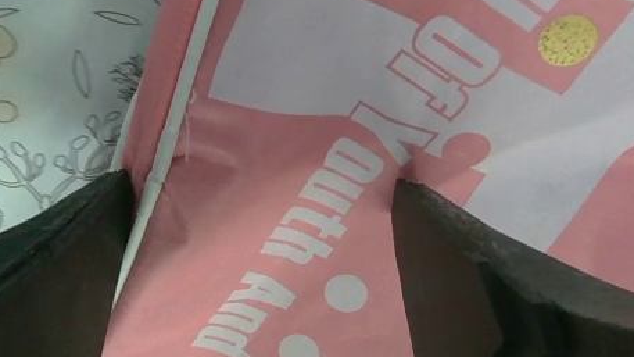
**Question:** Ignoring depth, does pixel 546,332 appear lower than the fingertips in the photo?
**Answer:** Yes.

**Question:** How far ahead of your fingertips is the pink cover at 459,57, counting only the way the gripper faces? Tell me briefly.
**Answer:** The approach-axis offset between the TCP and the pink cover at 459,57 is 17 mm.

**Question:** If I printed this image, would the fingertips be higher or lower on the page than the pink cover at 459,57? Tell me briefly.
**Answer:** In the image, the fingertips appear lower than the pink cover at 459,57.

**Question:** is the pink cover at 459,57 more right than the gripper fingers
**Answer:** Yes.

